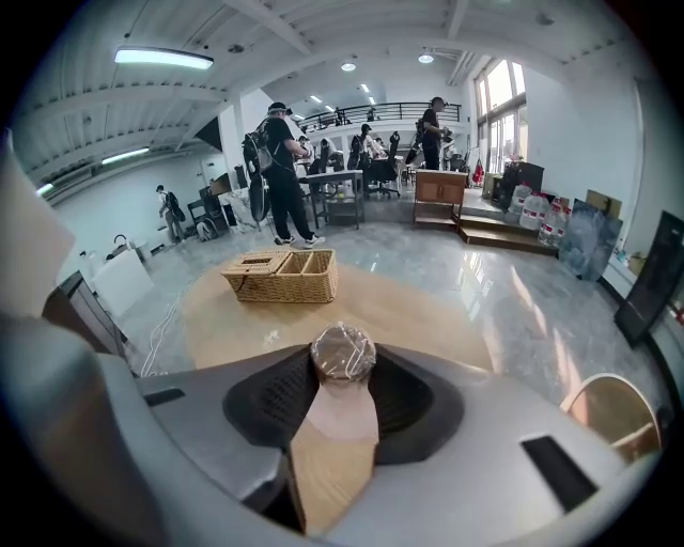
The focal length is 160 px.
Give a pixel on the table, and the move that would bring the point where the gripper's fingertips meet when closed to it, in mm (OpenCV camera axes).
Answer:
(428, 311), offset (206, 47, 247)

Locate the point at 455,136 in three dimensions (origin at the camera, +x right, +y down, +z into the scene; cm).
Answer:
(391.8, -470.2, 400.6)

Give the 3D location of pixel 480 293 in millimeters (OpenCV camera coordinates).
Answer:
(1013, 176, 987)

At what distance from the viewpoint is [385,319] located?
0.35 m

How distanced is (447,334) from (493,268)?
1.48m

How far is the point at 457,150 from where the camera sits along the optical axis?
166.68 inches

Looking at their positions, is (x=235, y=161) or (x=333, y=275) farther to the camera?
(x=235, y=161)

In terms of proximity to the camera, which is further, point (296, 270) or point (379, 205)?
point (379, 205)

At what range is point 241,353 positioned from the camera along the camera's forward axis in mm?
296

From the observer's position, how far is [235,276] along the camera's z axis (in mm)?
385

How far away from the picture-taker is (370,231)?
2.18 meters

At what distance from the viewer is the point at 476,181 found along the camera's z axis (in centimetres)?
430.0

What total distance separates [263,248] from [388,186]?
2575 millimetres

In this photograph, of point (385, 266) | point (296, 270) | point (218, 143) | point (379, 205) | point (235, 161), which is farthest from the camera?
point (218, 143)

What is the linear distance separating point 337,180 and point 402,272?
1.52 m

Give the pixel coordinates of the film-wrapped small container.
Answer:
(343,349)

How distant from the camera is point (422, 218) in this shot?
2144 millimetres

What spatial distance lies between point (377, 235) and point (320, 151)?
2129 millimetres

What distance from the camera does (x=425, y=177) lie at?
5.522 ft
